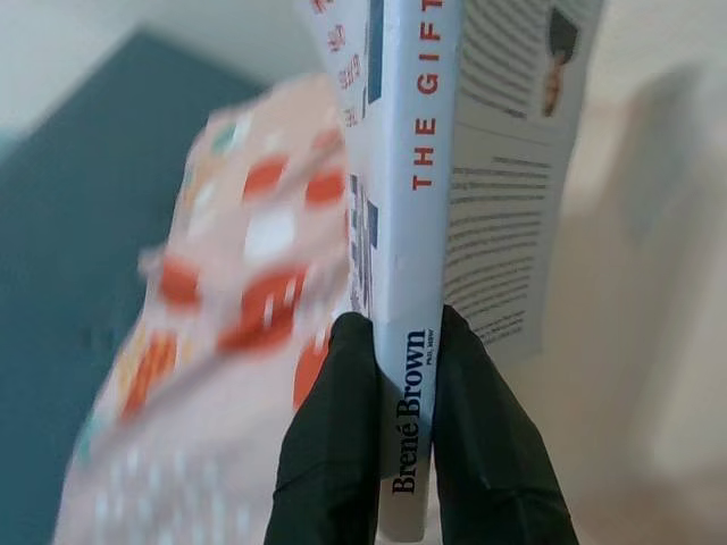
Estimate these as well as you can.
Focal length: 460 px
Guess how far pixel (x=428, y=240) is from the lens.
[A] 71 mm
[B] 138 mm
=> A
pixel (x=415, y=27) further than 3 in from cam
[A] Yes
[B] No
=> B
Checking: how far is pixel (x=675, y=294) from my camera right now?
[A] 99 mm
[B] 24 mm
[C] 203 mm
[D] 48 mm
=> C
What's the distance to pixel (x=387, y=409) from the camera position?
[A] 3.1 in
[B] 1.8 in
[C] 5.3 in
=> A
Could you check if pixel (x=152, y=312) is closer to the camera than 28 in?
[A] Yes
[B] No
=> A
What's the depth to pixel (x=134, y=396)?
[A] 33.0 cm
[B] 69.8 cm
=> A
